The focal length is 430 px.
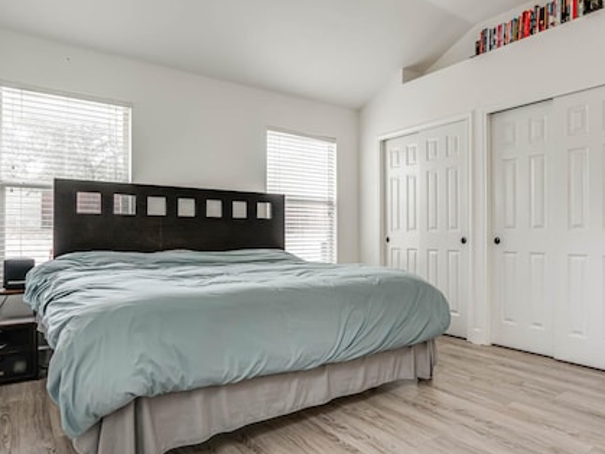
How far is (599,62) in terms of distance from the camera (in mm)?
2892

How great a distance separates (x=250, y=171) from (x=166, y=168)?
83cm

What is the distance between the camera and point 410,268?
4582 millimetres

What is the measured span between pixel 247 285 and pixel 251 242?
88.8 inches

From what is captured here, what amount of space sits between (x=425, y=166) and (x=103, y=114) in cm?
300

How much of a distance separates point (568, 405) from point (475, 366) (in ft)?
2.75

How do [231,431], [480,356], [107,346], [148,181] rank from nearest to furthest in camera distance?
1. [107,346]
2. [231,431]
3. [480,356]
4. [148,181]

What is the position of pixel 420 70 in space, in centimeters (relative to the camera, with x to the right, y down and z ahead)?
(133, -174, 467)

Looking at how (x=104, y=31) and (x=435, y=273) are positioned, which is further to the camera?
(x=435, y=273)

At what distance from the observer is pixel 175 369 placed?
1.80 meters

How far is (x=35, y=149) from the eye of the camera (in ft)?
12.1

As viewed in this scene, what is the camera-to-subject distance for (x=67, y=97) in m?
3.78

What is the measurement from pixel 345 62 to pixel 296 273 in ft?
8.51

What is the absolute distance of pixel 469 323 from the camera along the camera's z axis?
152 inches

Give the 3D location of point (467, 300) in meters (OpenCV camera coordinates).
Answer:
(1.56, 0.69, 3.90)

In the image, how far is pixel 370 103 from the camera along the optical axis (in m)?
5.11

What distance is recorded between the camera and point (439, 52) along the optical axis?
4.42 meters

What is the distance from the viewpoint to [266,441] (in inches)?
84.4

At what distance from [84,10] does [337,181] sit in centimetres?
288

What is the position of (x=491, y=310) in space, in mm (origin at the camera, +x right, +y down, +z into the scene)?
(1723, 755, 3732)

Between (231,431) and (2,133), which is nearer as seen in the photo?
(231,431)

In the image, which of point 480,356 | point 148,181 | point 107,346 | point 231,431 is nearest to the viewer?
point 107,346

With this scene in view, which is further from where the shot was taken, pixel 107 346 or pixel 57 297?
pixel 57 297
